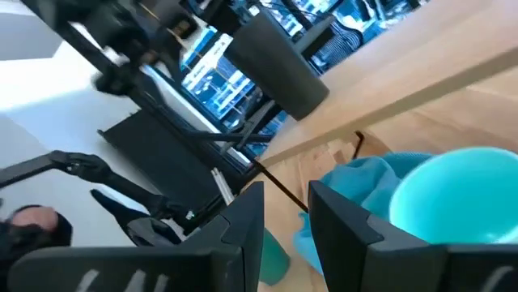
If the items were listed from top to bottom as they appear in the image, would the green cup at pixel column 276, row 258 come after the mint-turquoise ceramic mug at pixel column 454, row 203?
(A) yes (B) no
A

From the camera's view, which side of the green cup at pixel column 276, row 258 should you push, left or right, to slide it away from the mint-turquoise ceramic mug at pixel column 454, row 203?
(A) right (B) left
A

Which way, rightward or leftward in the camera's view, must the mint-turquoise ceramic mug at pixel column 454, row 203 be slid to knock into the green cup at pixel column 276, row 258?
(A) leftward (B) rightward
A

